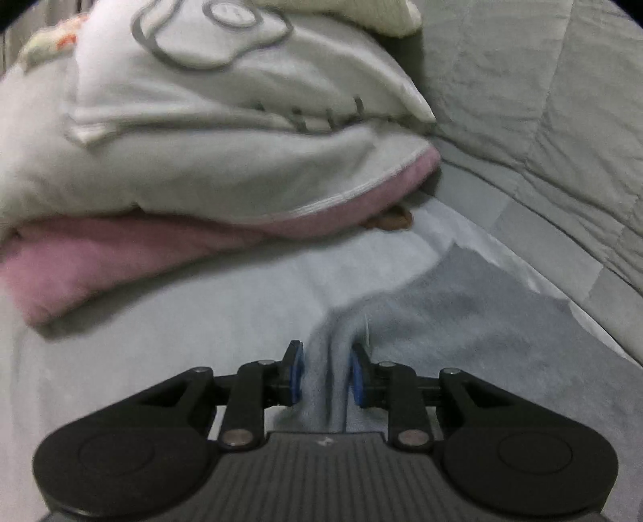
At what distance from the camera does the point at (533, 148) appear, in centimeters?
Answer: about 26 cm
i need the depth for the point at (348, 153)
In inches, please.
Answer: about 11 in
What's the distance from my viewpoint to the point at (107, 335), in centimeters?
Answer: about 20 cm
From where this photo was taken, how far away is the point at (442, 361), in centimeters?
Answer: about 18 cm
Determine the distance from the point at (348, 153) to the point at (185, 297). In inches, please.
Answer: about 8 in
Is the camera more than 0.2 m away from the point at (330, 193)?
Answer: yes
